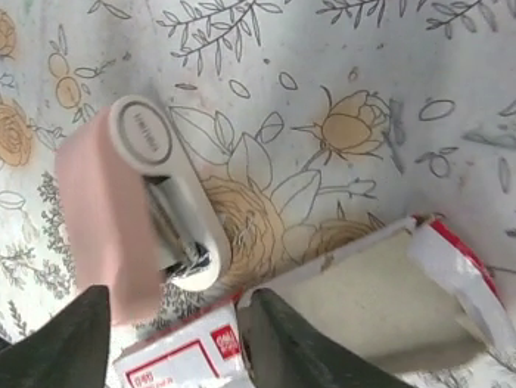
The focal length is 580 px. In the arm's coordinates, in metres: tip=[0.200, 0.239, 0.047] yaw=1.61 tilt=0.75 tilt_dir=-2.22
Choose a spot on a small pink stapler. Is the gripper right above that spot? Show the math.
Small pink stapler: at (142, 224)
Spot straight below the gripper: (263, 242)
Offset right in the picture ≈ -0.023 m
Offset up in the picture ≈ 0.011 m
Picture right, in the arm's axes = (cos(yaw), sin(yaw)) = (cos(1.61), sin(1.61)) = (-0.039, 0.999)
Picture up, in the arm's axes = (-sin(yaw), cos(yaw)) = (-0.999, -0.039)
Move = offset right * picture right + offset up * picture up = -0.023 * (-0.039, 0.999) + 0.011 * (-0.999, -0.039) = (-0.010, -0.023) m
New position = tip + move = (0.200, 0.239) + (-0.010, -0.023) = (0.190, 0.216) m
Distance to move = sqrt((-0.010)^2 + (-0.023)^2) = 0.025 m
Lined up (within 0.02 m)? 0.025 >= 0.02, so no
